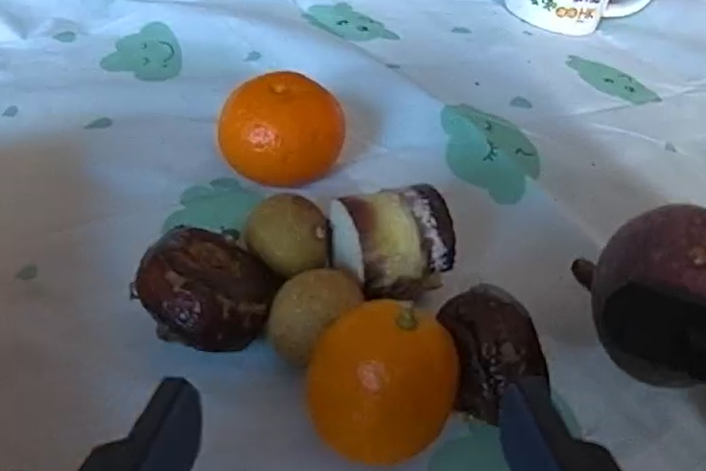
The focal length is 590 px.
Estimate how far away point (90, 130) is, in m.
0.23
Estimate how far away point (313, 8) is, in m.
0.36
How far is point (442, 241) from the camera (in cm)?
16.7
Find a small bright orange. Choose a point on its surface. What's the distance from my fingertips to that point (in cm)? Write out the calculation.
Where the fingertips would meet: pixel (347, 393), depth ≈ 13.1 cm
Small bright orange: pixel (381, 385), depth ≈ 12.3 cm
Ahead = object depth - fingertip depth = 12.3 - 13.1 = -0.8 cm
Right of the fingertips ≈ 0.7 cm
Down from the fingertips ≈ -0.4 cm
Straight-line distance = √(ahead² + right² + down²) = √((-0.8)² + 0.7² + (-0.4)²) = 1.1 cm
